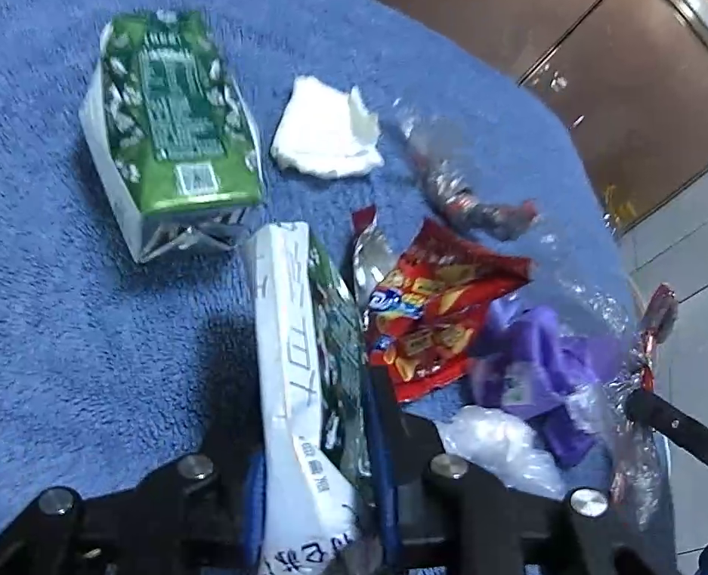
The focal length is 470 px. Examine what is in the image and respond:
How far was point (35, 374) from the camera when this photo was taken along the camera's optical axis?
4.92 inches

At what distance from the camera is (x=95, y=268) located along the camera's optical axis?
15.3 cm

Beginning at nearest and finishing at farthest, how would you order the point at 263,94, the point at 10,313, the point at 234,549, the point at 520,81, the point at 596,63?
the point at 234,549
the point at 10,313
the point at 263,94
the point at 596,63
the point at 520,81

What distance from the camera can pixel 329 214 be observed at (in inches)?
8.99

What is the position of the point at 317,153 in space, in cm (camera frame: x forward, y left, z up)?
(23.2, 1.8, 6.9)

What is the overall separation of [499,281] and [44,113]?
0.681 ft

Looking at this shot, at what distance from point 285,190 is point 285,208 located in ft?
0.038

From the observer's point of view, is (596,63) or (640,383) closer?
(640,383)

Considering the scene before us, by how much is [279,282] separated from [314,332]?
1.5cm

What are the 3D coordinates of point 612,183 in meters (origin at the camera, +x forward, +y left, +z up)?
(0.965, -0.620, 0.236)

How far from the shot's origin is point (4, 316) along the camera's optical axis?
0.125 meters

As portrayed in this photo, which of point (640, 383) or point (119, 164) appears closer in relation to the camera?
point (119, 164)

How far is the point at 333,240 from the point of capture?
0.729 feet

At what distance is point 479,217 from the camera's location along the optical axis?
267 mm

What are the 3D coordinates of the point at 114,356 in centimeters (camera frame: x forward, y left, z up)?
(14.4, 8.2, -2.5)

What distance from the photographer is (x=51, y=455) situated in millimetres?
117

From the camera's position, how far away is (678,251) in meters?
0.813

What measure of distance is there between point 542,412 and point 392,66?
10.87 inches

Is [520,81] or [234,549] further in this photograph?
[520,81]

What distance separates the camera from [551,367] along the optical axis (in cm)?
18.7

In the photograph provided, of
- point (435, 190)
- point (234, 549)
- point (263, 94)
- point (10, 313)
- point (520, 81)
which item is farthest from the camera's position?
point (520, 81)

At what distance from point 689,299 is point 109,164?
3.634 ft
